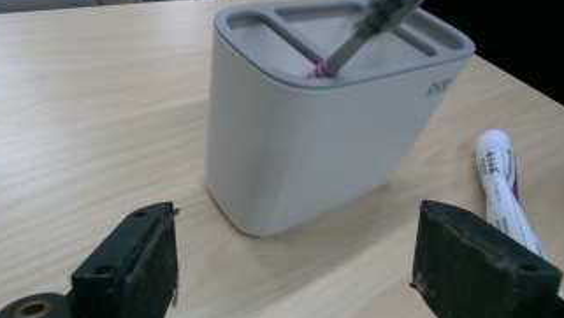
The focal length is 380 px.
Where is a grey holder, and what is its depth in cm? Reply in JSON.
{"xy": [334, 120], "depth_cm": 18.0}
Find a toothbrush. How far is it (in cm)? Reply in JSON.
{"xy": [369, 21], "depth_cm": 13.8}
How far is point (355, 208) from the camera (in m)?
0.276
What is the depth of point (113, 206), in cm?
23.5
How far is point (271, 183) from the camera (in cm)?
20.2
